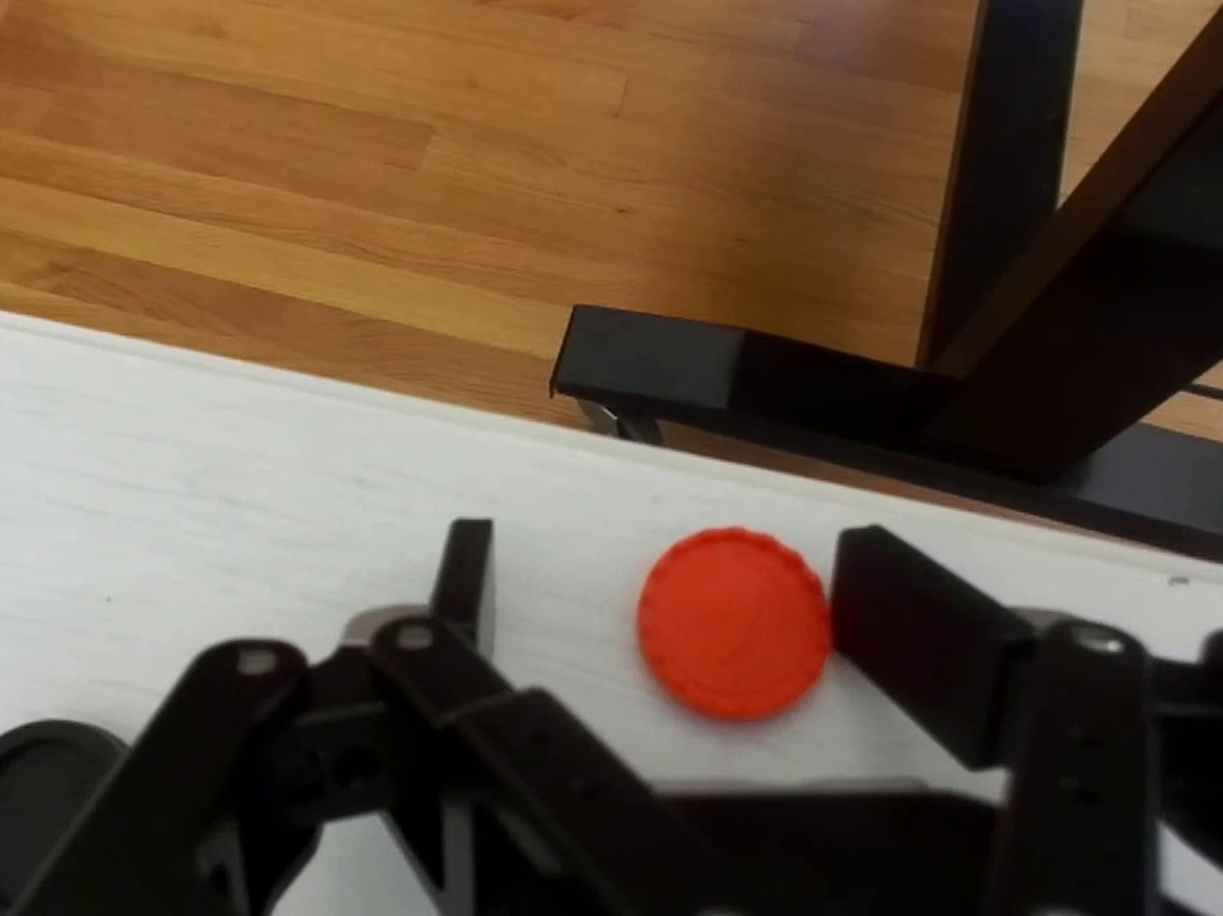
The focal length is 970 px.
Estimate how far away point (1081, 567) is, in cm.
16.3
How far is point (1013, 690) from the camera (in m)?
0.102
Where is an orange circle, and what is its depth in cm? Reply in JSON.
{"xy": [736, 638], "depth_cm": 15.9}
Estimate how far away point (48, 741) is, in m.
0.157
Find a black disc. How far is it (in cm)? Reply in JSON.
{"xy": [34, 773], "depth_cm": 15.5}
